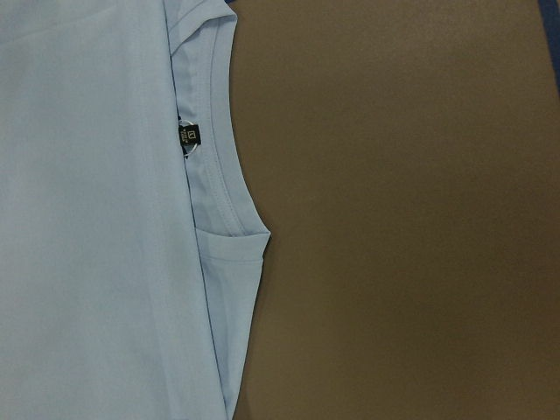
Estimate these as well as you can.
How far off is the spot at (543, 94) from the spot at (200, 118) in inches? 8.7
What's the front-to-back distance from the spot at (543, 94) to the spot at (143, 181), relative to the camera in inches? 2.8
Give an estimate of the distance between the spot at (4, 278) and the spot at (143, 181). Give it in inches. 6.1
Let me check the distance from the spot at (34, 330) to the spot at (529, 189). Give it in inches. 14.6
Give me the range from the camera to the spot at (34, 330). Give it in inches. 12.8
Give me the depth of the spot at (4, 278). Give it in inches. 13.3
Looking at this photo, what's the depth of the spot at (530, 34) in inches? 9.4
